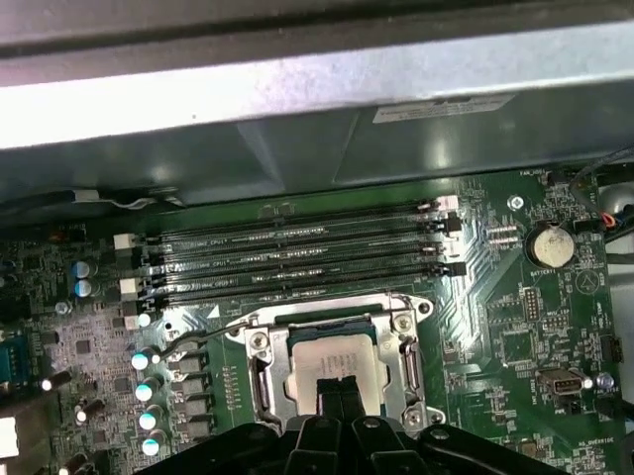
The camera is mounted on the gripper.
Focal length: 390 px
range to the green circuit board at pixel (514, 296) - 196 millimetres.
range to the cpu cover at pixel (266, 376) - 186 millimetres.
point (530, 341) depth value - 196 millimetres.
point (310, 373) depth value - 185 millimetres.
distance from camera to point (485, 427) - 196 millimetres.
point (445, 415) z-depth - 195 millimetres.
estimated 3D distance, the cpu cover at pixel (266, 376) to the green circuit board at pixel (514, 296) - 128 millimetres.
